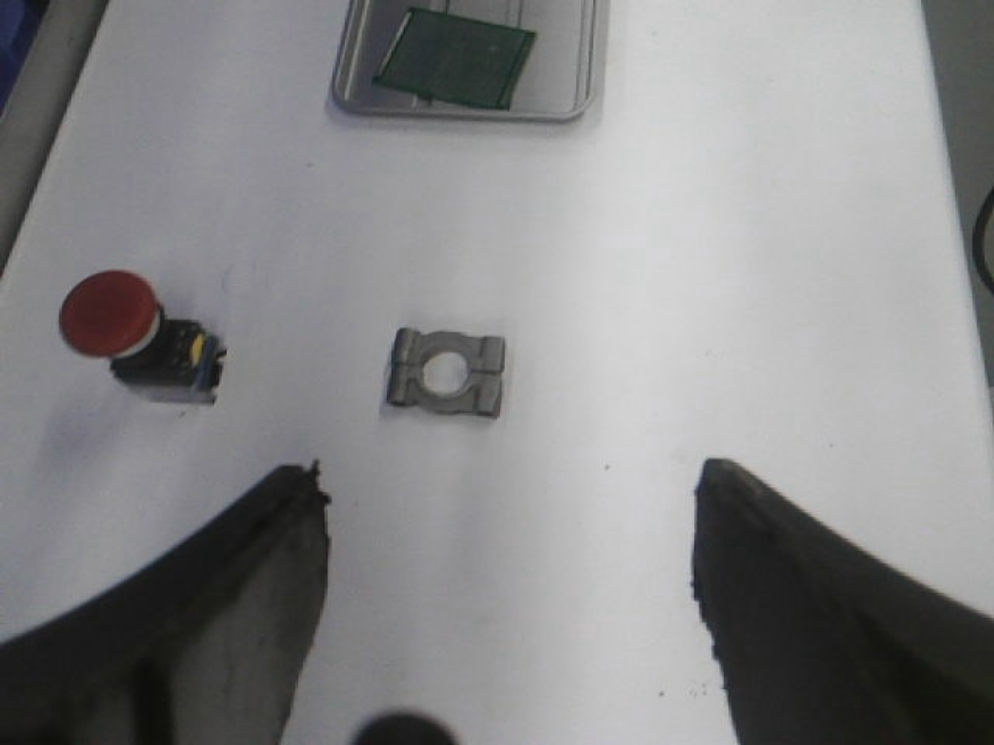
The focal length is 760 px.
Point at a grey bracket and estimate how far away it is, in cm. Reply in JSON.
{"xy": [448, 374], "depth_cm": 36.0}
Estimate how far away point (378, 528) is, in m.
0.337
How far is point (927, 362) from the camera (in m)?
0.347
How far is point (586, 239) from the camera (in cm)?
38.6
